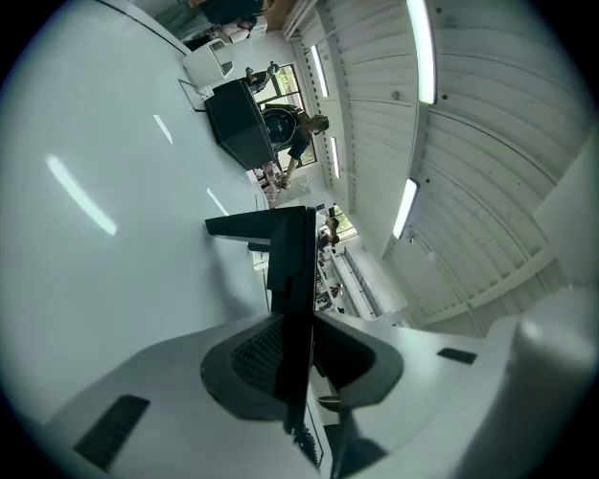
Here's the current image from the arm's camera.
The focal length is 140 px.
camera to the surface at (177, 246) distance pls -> 0.3 ft
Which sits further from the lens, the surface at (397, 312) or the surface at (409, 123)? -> the surface at (397, 312)
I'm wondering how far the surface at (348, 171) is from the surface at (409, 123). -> 7.7 ft
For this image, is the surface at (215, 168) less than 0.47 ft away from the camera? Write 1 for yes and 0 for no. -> 0
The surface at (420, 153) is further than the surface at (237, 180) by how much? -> 4.0 ft
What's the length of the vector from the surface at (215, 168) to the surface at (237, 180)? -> 0.3 ft
